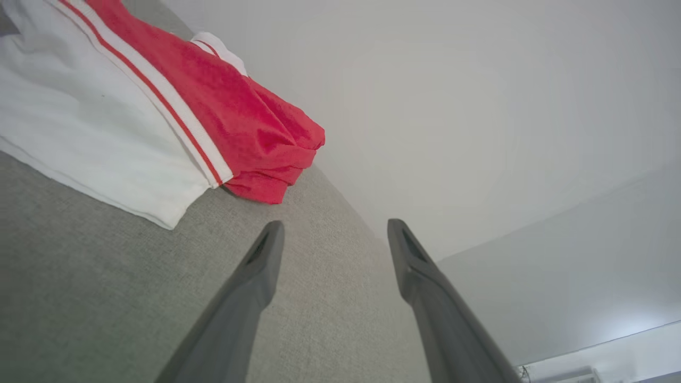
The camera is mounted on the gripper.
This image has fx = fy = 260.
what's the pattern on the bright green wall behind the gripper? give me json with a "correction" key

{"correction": "the wall isn't bright green, it's a plain pale grey or white with no pattern"}

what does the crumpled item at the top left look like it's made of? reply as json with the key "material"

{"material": "fabric"}

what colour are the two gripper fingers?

the gripper fingers are dark grey.

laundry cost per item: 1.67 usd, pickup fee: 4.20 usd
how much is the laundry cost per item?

1.67 usd

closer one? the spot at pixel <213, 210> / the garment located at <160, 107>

The garment located at <160, 107>

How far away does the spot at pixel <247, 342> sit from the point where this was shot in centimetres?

7.0 cm

